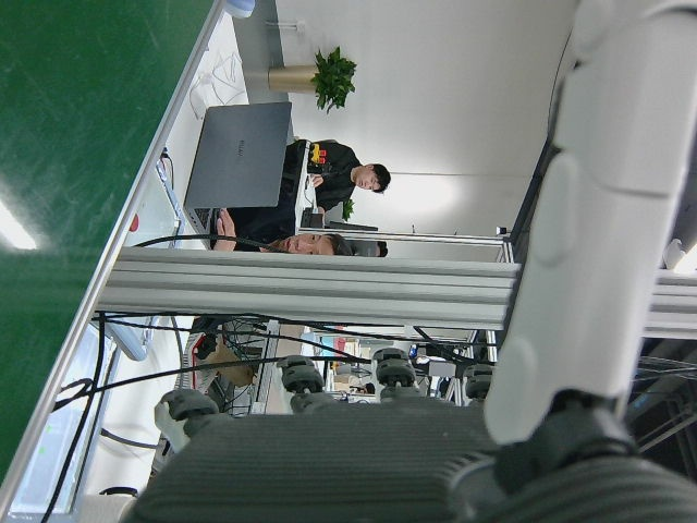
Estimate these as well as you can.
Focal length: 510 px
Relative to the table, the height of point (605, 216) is 206 millimeters.
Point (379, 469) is 176 millimeters above the table.
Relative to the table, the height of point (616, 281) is 207 millimeters.
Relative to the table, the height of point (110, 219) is 0 millimeters.
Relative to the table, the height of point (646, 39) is 211 millimeters.
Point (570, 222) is 202 millimeters above the table.
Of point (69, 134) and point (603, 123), point (603, 123) is higher.
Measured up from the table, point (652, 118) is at 211 millimeters.
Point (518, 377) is 197 millimeters above the table.
